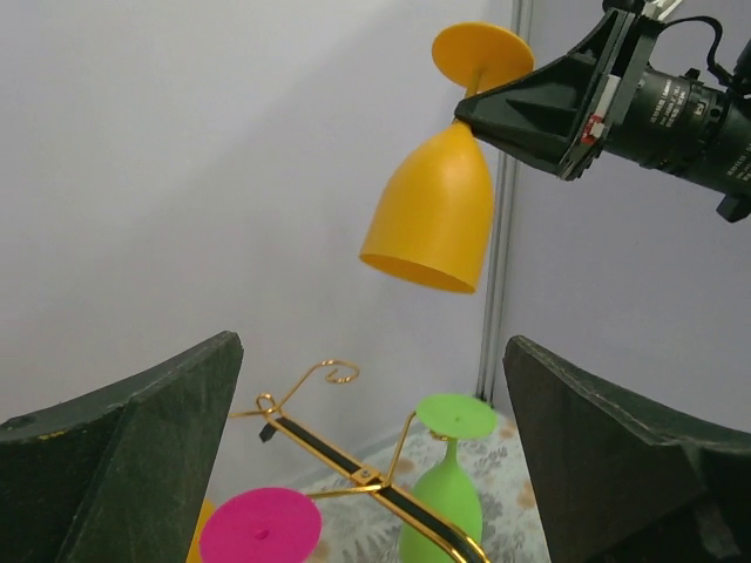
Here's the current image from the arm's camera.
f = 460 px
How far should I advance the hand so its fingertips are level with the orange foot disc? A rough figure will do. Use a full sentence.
To be level with the orange foot disc, the gripper must still advance 25 cm.
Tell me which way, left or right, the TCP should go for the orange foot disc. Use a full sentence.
To line up with the orange foot disc, the gripper must shift right.
